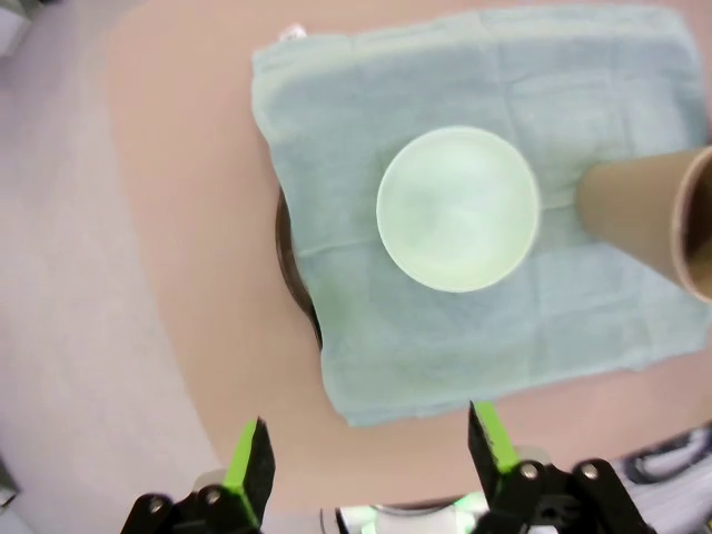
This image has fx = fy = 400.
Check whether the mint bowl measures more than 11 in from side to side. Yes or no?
no
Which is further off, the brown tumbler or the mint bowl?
the mint bowl
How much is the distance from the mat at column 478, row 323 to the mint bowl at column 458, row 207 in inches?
4 in
